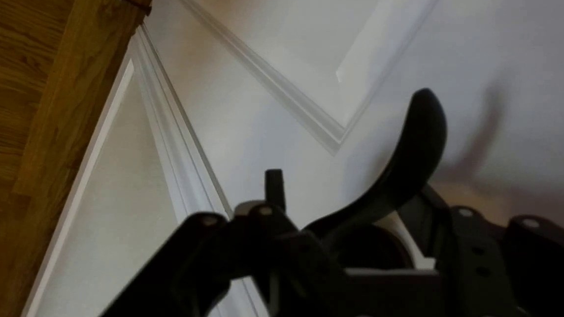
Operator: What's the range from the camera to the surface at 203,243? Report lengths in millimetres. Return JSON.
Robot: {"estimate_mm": 104}
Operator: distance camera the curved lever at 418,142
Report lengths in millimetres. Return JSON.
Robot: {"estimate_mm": 139}
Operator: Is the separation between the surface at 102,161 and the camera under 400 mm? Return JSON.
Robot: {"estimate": false}
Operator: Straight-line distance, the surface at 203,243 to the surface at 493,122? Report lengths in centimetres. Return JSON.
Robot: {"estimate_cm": 15.0}
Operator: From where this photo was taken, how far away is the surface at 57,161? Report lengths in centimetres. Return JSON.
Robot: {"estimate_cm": 103.2}
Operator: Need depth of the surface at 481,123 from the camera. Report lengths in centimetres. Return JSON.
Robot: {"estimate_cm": 18.0}
